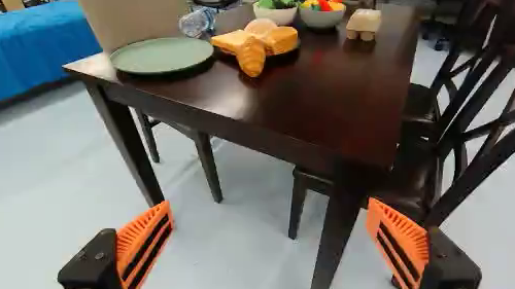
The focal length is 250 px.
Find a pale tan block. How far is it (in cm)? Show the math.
Location: (364, 24)
Edge pixels: (346, 23), (379, 26)
Apparent size = √((379 - 346)² + (26 - 23)²) = 33 px
Physical size ≈ 9.4 cm
Distance = focal length · physical size / apparent size = 250 · 9.4 / 33 = 71.2 cm
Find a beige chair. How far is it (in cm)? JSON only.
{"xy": [136, 9], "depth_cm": 104.8}
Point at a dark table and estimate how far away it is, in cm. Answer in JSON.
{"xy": [342, 102], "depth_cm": 46.6}
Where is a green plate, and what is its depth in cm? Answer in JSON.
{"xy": [163, 56], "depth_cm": 64.8}
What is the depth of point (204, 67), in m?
0.599
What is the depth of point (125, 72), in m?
0.571
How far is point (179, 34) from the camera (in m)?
0.844
